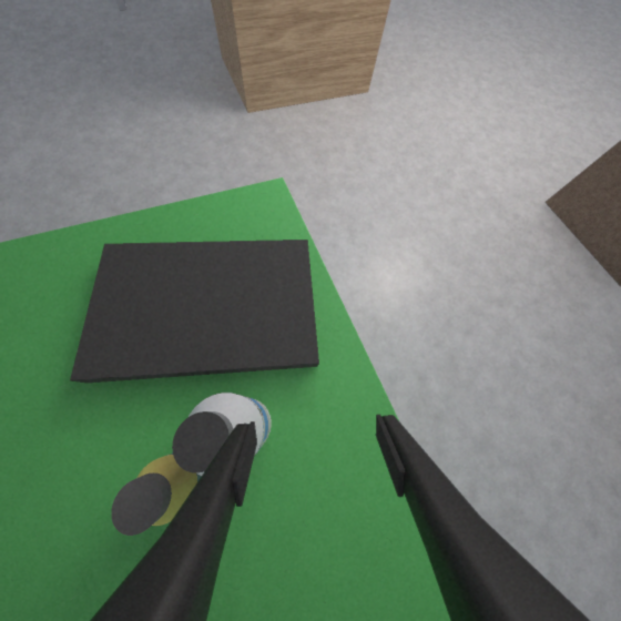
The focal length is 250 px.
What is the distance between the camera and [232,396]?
18.6 centimetres

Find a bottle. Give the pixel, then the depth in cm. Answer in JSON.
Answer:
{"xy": [215, 428], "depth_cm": 14.1}

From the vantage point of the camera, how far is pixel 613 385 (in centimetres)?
106.5

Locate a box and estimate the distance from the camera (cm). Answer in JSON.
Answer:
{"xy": [199, 311], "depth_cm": 29.3}

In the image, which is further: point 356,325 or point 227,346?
point 356,325

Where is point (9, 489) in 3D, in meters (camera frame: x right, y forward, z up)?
(-0.287, 0.241, -0.171)

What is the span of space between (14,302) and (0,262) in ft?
0.219

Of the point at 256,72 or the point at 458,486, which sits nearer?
the point at 458,486

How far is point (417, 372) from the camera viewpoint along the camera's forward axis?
102.3cm

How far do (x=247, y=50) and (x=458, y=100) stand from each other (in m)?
1.413

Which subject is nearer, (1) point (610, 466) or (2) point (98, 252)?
(2) point (98, 252)

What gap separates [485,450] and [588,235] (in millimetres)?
1252

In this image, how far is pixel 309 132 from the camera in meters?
1.499

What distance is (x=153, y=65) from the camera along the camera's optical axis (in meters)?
1.619

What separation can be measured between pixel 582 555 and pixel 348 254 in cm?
135.0

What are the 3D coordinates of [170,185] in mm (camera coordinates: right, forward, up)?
(-708, 1276, 630)

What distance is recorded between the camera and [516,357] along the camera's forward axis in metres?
1.078

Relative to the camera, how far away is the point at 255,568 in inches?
9.20

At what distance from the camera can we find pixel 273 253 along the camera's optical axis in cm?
32.8
